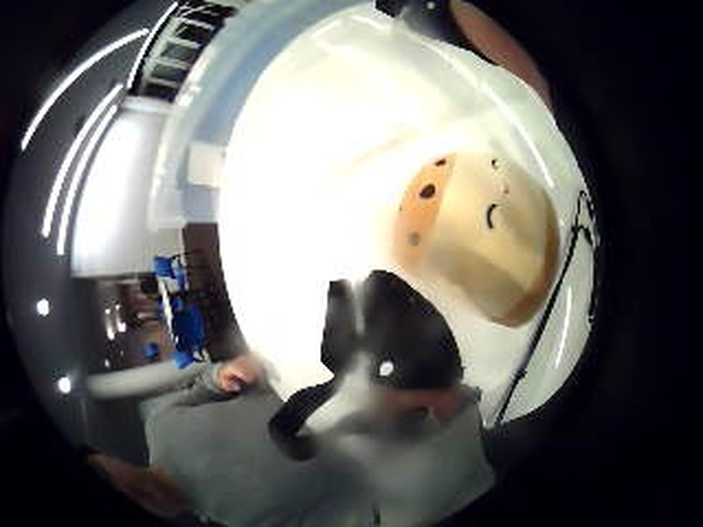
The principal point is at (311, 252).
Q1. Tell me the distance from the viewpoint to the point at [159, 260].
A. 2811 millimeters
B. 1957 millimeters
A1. B.

